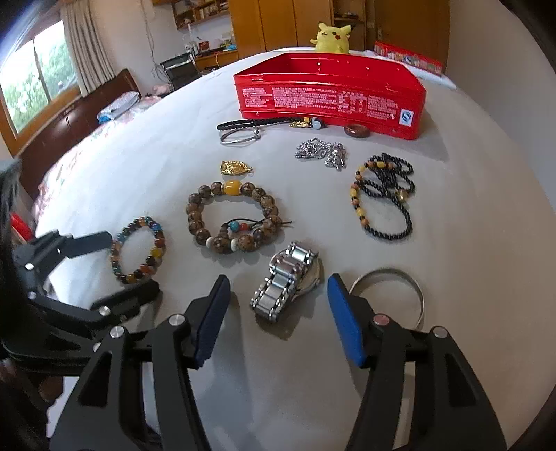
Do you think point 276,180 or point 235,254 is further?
point 276,180

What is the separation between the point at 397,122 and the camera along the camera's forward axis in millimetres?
199

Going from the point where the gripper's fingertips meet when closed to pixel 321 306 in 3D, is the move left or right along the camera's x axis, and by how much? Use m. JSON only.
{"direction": "right", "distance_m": 0.023}

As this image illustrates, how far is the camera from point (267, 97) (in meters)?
0.237

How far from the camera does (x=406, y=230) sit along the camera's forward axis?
131 mm

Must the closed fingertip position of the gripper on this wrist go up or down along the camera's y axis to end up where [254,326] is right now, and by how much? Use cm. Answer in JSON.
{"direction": "down", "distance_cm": 1.9}

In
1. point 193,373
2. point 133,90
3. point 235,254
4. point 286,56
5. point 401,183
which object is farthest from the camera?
point 133,90

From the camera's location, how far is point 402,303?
10.5 cm

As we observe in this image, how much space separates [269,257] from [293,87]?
0.668 feet

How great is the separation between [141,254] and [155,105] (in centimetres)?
52.3

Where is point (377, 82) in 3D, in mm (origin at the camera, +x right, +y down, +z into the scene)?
(106, -156, 173)

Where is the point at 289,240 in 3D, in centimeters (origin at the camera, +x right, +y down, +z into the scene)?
(0.7, 0.9, 14.1)

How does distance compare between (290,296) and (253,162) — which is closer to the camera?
(290,296)

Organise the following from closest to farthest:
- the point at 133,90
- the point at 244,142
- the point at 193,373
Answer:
the point at 193,373 → the point at 244,142 → the point at 133,90

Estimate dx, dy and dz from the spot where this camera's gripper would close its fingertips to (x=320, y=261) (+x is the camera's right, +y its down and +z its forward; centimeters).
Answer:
(2.5, -1.6, 0.1)

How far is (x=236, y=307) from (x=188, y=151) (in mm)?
202

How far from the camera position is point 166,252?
0.480 feet

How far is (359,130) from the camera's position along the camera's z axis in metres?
0.208

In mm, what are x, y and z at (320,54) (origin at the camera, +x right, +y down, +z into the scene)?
(85, -354, 322)

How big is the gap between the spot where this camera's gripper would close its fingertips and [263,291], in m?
0.021

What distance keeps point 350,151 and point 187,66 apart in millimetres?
2480

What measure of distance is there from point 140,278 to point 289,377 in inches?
4.93

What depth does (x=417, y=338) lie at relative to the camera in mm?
63

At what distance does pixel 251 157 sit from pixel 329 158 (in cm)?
7.8

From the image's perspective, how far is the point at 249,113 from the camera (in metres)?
0.266

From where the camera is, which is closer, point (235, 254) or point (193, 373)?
point (193, 373)

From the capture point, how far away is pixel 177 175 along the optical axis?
0.204 meters
